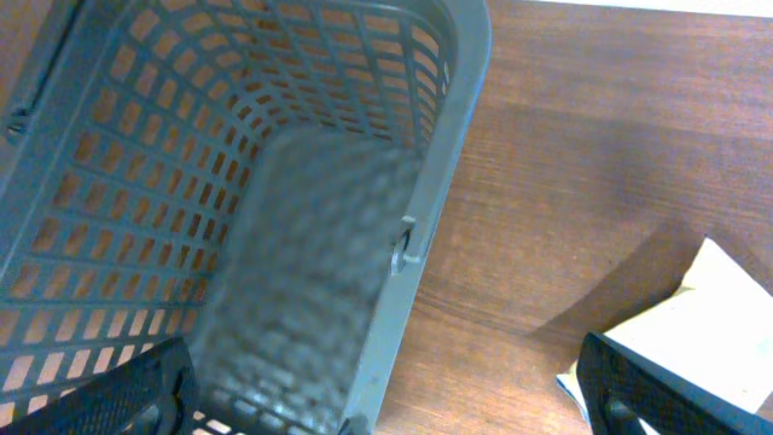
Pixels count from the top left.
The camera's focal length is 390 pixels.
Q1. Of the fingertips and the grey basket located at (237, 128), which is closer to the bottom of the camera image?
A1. The fingertips

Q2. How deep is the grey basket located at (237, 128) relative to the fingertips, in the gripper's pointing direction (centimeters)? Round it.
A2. Roughly 38 cm

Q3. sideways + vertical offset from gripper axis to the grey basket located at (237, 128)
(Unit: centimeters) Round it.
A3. 17 cm to the left, 3 cm down

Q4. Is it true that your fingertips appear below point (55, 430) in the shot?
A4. No

